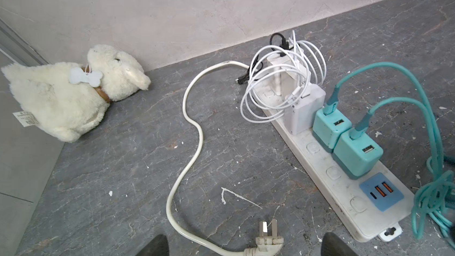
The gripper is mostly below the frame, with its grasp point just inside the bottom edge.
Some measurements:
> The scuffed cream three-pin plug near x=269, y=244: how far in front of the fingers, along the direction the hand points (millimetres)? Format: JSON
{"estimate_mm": 74}
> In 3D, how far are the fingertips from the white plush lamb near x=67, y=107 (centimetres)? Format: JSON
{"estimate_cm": 44.1}
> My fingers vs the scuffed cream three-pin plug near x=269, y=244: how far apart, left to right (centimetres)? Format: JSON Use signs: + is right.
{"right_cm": 2.9}
